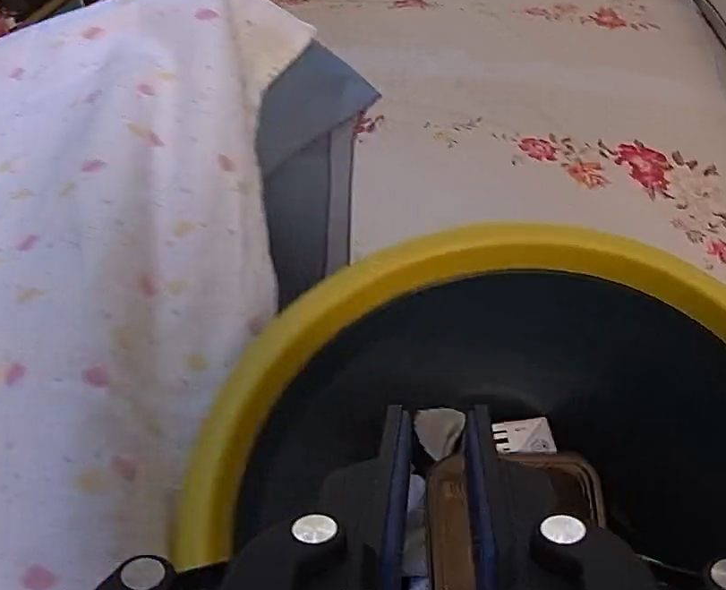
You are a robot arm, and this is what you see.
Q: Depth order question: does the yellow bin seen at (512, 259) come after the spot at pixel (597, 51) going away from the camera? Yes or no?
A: no
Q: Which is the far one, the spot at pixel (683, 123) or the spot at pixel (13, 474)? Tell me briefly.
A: the spot at pixel (683, 123)
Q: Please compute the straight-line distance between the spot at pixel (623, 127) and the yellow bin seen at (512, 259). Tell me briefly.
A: About 99.3 centimetres apart.
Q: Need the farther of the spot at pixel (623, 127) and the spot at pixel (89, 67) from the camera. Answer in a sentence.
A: My answer is the spot at pixel (623, 127).
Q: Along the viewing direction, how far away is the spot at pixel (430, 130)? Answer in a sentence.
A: The spot at pixel (430, 130) sits about 105.1 centimetres away.
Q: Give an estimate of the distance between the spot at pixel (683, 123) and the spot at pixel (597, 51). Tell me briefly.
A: Estimated: 34.7 centimetres.
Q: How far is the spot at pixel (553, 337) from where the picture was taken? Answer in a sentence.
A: It's roughly 23.2 centimetres from the lens.
